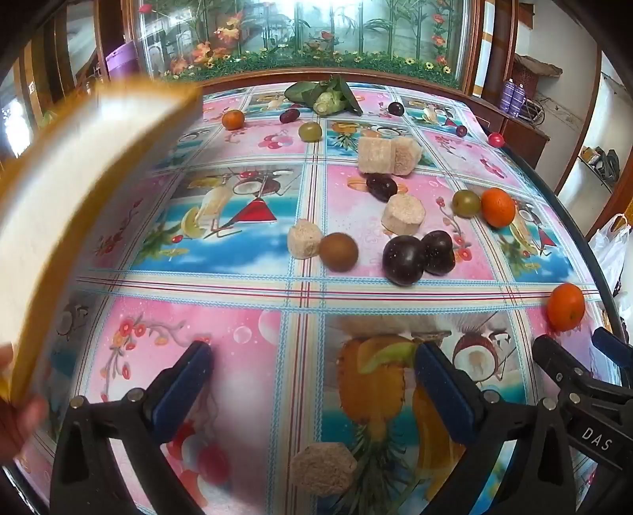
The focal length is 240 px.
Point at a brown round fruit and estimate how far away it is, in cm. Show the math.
Position in the image: (337, 249)
Edges: (319, 252), (358, 252)
Size in the image = 358 - 319 = 39 px
Actual size ~ 2.2 cm
Distance from the camera = focal length * actual size / size in the image = 240 * 2.2 / 39 = 13.5 cm
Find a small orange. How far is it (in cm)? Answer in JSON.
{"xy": [497, 204], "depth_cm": 15.2}
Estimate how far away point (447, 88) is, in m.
0.839
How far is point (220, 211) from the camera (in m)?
0.176
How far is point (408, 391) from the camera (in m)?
0.100
